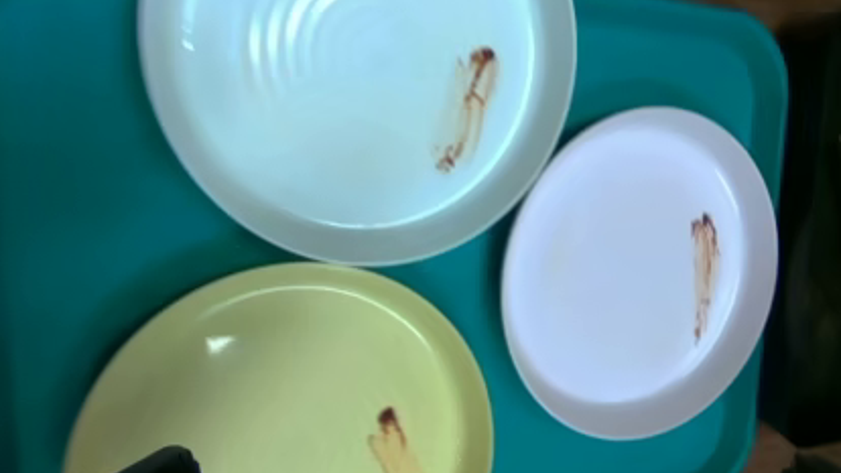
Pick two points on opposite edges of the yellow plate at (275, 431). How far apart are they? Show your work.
Actual span: about 18.8 cm
Opposite edges: (70, 437), (492, 437)
Span in the image = 492 - 70 = 422 px
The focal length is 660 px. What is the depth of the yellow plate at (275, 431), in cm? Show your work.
Distance = focal length * actual span / span in the image = 660 * 18.8 / 422 = 29.4 cm
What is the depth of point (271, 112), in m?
0.286
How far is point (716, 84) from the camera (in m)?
0.390
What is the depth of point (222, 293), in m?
0.286
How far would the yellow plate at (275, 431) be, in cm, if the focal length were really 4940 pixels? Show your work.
Distance = focal length * actual span / span in the image = 4940 * 18.8 / 422 = 220.1 cm
